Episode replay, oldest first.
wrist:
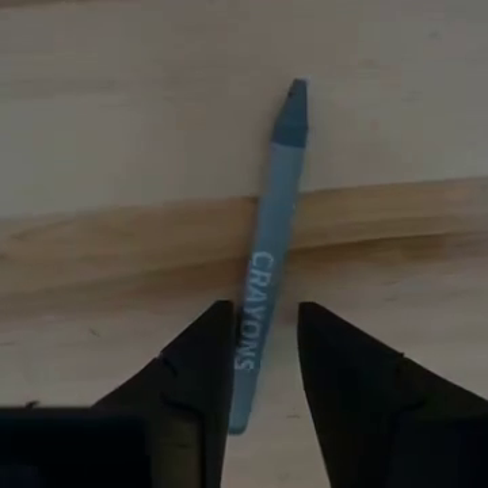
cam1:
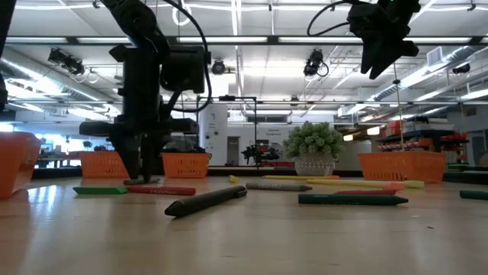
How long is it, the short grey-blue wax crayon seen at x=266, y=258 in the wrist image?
9.5 centimeters
